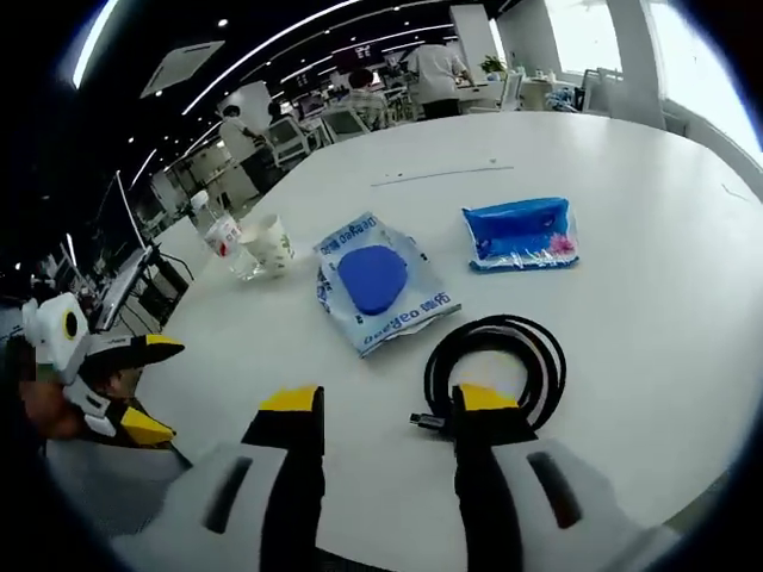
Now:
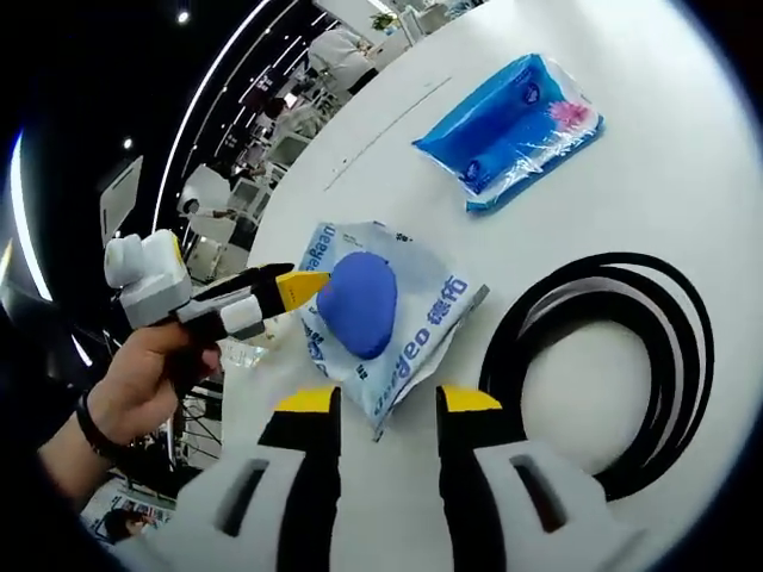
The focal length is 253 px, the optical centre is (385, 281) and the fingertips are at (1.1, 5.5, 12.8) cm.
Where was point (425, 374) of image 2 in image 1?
[408, 332]
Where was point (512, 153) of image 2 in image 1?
[512, 248]
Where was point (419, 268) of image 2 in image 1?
[425, 279]
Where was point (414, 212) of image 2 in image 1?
[436, 245]
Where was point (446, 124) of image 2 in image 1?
[488, 210]
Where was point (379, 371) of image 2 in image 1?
[372, 323]
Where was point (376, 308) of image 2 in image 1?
[384, 287]
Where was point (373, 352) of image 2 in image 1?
[372, 311]
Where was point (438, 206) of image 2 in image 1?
[453, 251]
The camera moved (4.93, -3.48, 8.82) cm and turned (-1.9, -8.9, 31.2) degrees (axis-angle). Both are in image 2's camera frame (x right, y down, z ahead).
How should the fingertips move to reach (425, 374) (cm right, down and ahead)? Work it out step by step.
In image 1: (408, 332)
Lens distortion: small
With the camera's turn undone = (408, 332) rotated by (1.9, 8.9, -31.2) degrees = (468, 295)
Parallax in y = 295 - 374 = -79 px
Pixels from centre = 295 - 281 = 14 px
Depth = (focal length × move down - pixels from centre × move ahead) / parallax = (253 × (-3.48) - 14 × 8.82) / (-79) = (-880.44 - 123.48) / (-79) = -1003.92 / (-79) = 12.7 cm
Right of the camera ≈ 2.1 cm
Down from the camera ≈ 5.0 cm
Offset = (right, down, depth) - fingertips = (2.1, 5.0, 12.7) - (1.1, 5.5, 12.8) = (1.0, -0.5, -0.1) cm
If I closed now, would that point be between the fingertips? yes
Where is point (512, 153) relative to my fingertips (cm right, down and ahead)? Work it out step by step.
In image 1: (512, 248)
Lens distortion: too large to triangulate
Depth by eye ≈ 14.1 cm
Right of the camera ≈ 8.6 cm
Down from the camera ≈ -8.8 cm
Offset = (right, down, depth) - fingertips = (8.6, -8.8, 14.1) - (1.1, 5.5, 12.8) = (7.5, -14.3, 1.3) cm
If I closed now, would that point be between the fingertips? no
